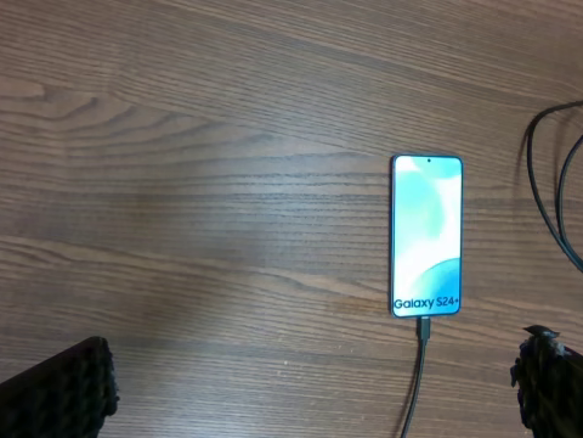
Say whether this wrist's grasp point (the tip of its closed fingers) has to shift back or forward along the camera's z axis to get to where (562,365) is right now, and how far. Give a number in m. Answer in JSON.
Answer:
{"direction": "back", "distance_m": 0.019}

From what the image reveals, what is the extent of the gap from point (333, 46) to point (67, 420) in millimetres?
361

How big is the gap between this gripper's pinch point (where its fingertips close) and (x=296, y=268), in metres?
0.27

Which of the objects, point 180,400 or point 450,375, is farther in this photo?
point 450,375

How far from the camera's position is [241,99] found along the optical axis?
1.155 feet

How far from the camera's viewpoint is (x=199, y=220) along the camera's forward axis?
34.7 cm

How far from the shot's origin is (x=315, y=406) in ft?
1.22

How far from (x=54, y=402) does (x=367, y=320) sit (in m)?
0.33

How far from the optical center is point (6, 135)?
1.038 ft

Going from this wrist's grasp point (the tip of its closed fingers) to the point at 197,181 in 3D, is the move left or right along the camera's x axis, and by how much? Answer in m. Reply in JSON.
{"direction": "left", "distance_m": 0.084}

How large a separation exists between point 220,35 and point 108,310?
0.25 m

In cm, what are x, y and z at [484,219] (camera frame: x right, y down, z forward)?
(20.1, 0.1, 40.4)

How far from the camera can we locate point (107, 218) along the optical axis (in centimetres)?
33.2

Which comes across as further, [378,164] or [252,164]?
[378,164]

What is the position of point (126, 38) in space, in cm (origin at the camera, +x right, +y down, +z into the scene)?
(-13.7, -15.1, 33.2)

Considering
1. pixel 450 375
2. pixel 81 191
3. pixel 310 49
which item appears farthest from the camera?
pixel 450 375

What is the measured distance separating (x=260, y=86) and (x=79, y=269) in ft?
0.72

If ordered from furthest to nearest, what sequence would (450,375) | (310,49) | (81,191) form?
(450,375) > (310,49) > (81,191)

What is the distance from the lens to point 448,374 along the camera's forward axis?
1.314ft

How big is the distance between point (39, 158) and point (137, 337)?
0.17 metres

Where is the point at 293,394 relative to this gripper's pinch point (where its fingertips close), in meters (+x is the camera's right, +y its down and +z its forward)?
(0.000, 0.130, 0.274)

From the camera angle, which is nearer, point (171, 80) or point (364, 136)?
point (171, 80)

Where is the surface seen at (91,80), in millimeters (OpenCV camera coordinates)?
(-164, -113, 328)

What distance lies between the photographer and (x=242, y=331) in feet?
1.17

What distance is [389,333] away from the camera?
38.6 centimetres

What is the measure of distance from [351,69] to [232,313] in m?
0.25

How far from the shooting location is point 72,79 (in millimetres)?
325
